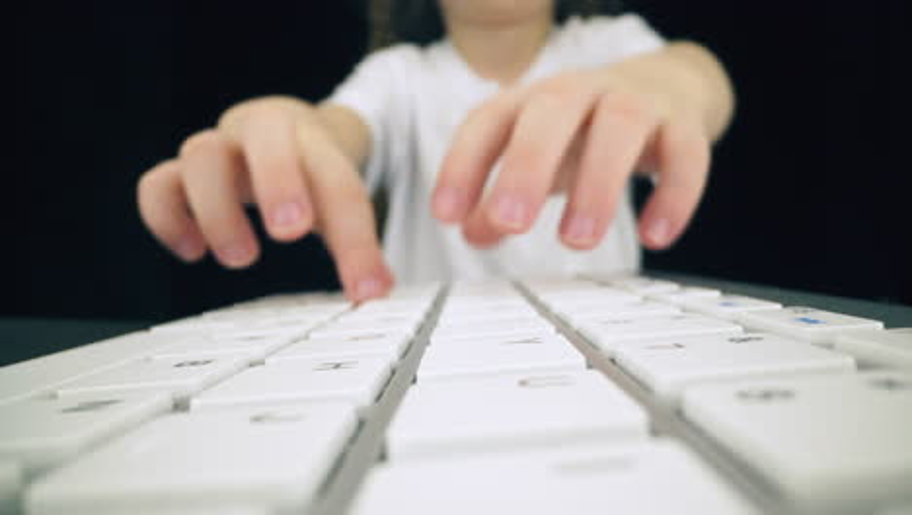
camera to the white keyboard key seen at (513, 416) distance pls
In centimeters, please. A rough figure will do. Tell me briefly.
Around 4 cm.
